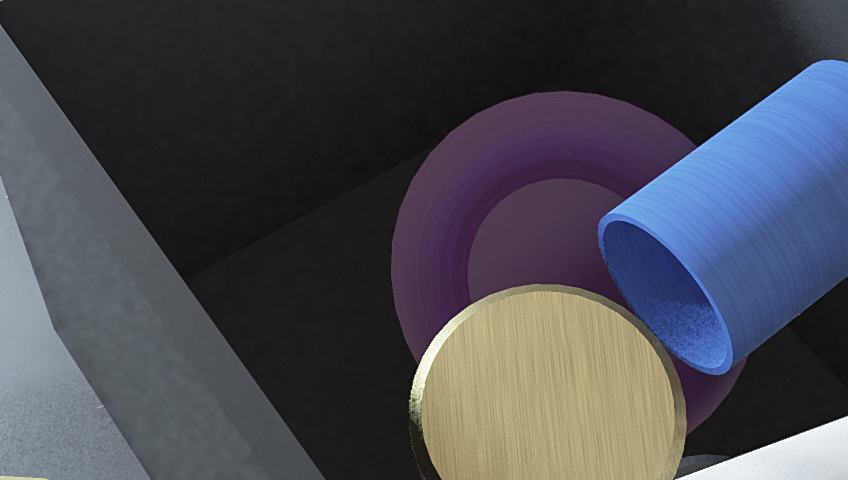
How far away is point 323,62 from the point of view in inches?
22.99

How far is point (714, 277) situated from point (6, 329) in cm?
34.3

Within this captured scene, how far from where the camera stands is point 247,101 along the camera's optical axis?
571 mm

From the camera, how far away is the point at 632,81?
0.660m

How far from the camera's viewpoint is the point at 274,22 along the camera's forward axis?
0.543 metres

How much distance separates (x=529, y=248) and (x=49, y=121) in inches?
8.36

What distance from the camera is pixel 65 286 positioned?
0.523 m

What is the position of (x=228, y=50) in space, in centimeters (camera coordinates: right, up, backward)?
(-7.8, 7.5, -53.9)

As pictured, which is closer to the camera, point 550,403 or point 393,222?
point 550,403

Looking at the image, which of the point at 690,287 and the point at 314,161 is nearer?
the point at 690,287

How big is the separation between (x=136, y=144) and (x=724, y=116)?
0.854 feet

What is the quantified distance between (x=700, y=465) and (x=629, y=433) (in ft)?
0.215

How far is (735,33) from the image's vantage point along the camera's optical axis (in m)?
0.577

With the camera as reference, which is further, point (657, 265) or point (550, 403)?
point (657, 265)

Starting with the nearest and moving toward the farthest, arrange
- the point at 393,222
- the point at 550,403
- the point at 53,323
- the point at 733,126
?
the point at 550,403 < the point at 733,126 < the point at 53,323 < the point at 393,222

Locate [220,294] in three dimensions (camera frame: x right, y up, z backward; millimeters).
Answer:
(-96, -26, -641)

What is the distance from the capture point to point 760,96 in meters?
0.583

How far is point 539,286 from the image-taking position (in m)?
0.430

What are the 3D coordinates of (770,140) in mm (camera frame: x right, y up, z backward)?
(120, 34, -467)

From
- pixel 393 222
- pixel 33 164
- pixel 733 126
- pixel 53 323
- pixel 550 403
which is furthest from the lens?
pixel 393 222

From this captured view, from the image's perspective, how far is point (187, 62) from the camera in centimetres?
52.9

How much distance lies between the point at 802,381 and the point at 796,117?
0.655 ft

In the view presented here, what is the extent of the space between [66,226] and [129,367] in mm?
62
